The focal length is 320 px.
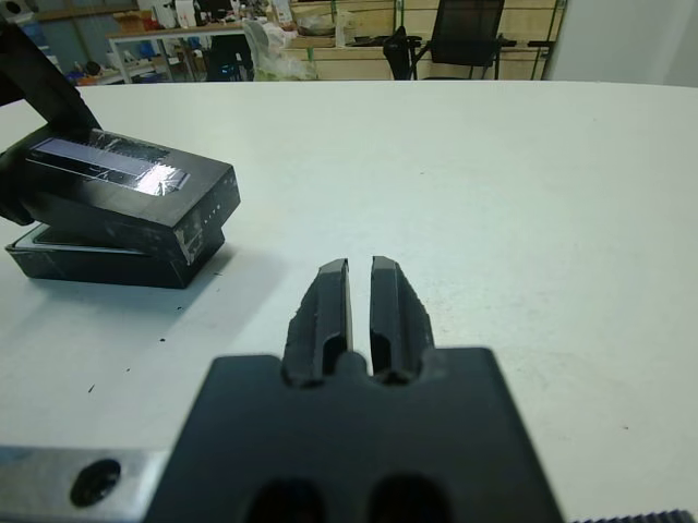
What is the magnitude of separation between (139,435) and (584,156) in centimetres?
37.6

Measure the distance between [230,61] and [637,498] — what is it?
13.654ft

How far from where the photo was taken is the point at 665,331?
0.470 ft

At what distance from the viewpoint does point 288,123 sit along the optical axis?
16.08 inches

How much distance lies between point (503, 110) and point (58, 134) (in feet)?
1.46

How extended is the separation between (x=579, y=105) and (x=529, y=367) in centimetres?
45.8

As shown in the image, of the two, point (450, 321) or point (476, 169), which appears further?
point (476, 169)

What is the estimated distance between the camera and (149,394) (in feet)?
0.42

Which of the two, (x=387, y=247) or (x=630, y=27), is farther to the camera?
(x=630, y=27)

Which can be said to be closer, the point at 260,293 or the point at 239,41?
the point at 260,293

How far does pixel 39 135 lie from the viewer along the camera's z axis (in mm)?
165

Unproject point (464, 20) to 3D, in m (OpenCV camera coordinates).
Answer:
(0.661, -1.656, 2.042)

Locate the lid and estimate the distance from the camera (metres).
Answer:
[131,185], 0.156 metres

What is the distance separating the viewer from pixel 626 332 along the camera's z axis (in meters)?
0.14

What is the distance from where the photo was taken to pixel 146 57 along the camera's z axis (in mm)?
3990

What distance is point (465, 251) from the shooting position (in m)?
0.19

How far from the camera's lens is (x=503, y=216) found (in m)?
0.22

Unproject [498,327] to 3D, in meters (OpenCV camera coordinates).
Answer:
(0.064, 0.022, 0.149)
